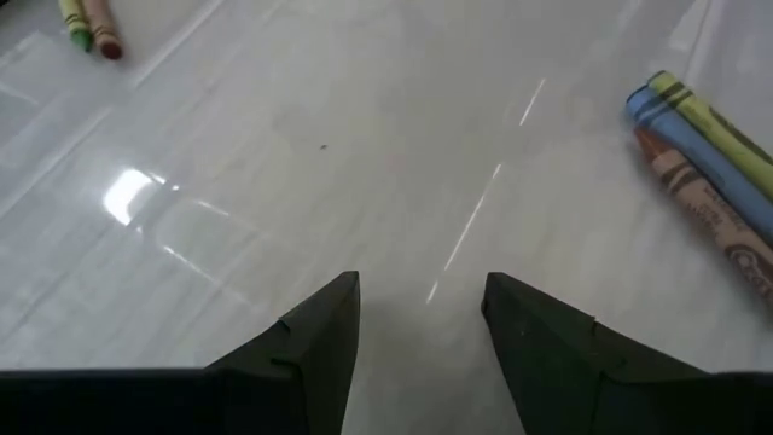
Question: If the gripper shifted slightly left, as seen from its camera, would its distance to the yellow-green crayon at pixel x=739, y=149 become smaller or larger?
Answer: larger

Question: To fix the centring error on the brownish crayon at pixel x=739, y=242, should the camera be rotated right or left?
Answer: right

